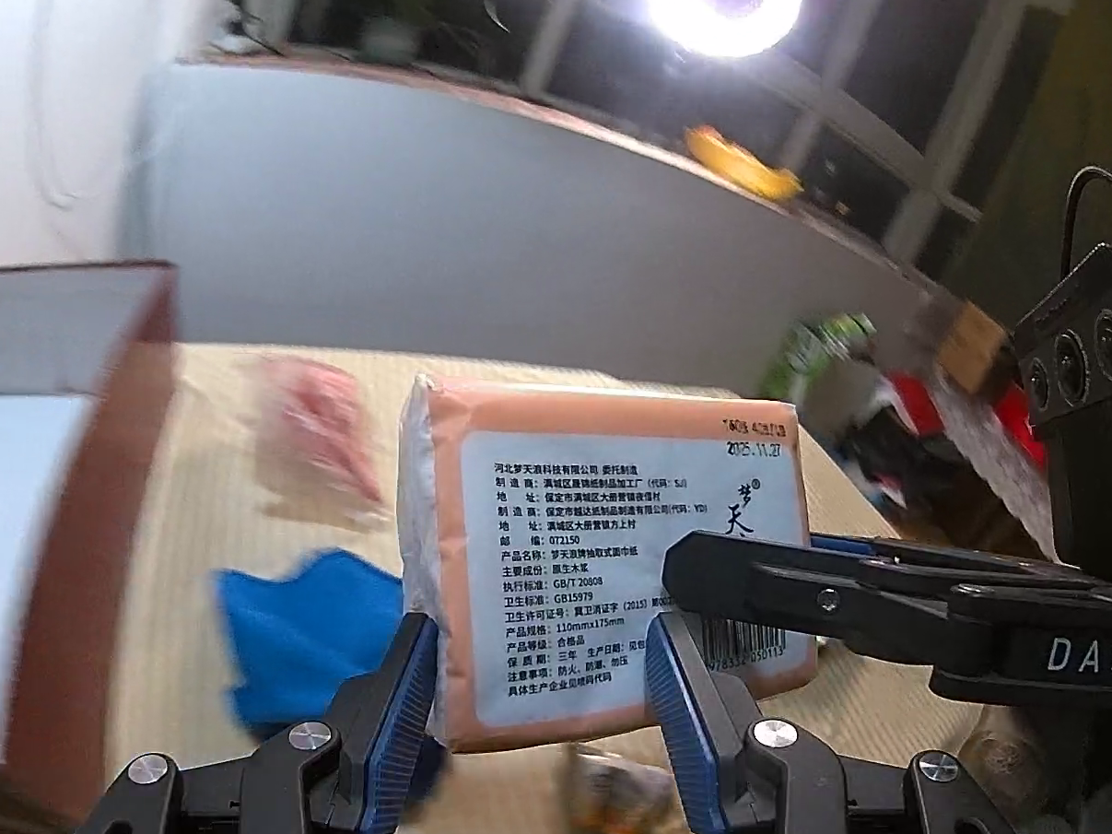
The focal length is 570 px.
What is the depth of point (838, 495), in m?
0.512
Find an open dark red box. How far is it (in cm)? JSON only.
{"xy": [122, 455], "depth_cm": 21.4}
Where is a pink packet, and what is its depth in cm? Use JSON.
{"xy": [327, 420], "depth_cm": 29.2}
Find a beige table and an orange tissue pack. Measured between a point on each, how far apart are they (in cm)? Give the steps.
Beige table: at (880, 726), depth ≈ 30.5 cm
Orange tissue pack: at (613, 549), depth ≈ 12.0 cm
Offset across the image ≈ 25.9 cm
Depth offset = 30.5 - 12.0 = 18.5 cm
Straight-line distance = sqrt(offset across the image^2 + depth offset^2) = sqrt(25.9^2 + 18.5^2) = 31.8 cm
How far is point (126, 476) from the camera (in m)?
0.220
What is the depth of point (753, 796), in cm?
6.6
